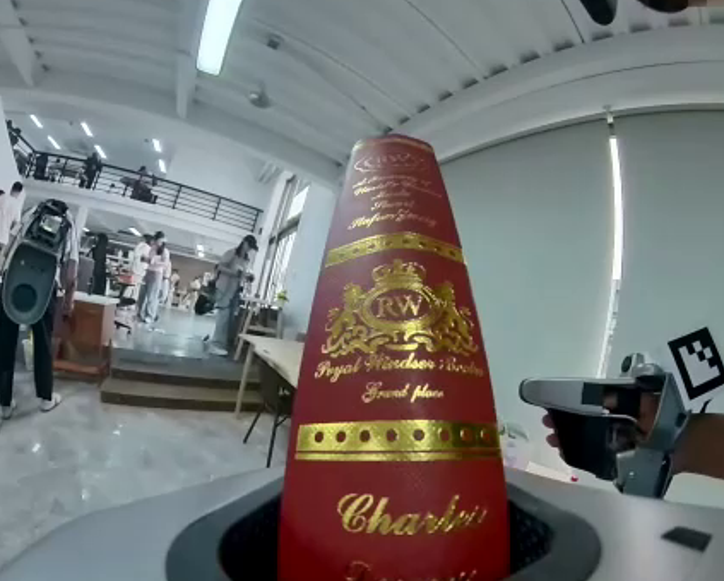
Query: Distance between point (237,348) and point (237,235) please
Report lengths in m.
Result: 2.593 m
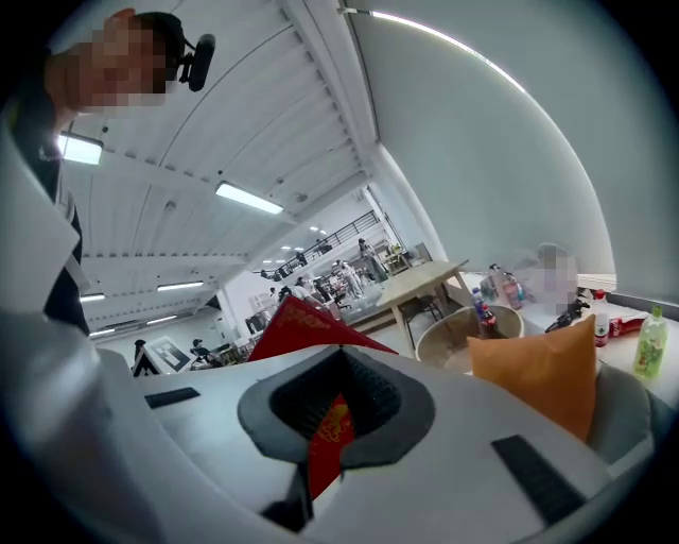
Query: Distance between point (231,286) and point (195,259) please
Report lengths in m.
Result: 1.804 m
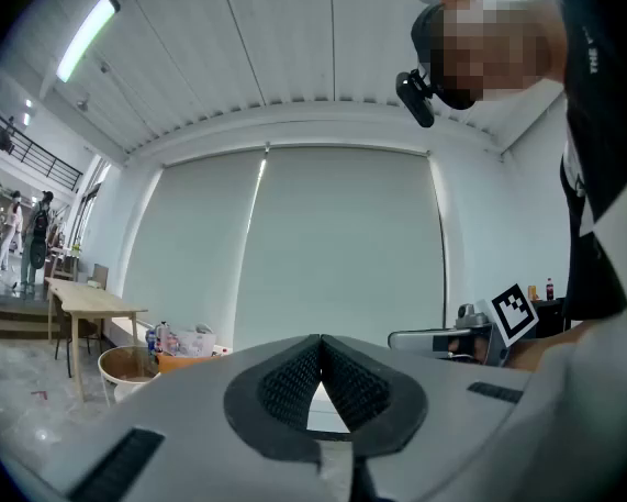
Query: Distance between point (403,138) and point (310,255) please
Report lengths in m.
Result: 1.505 m
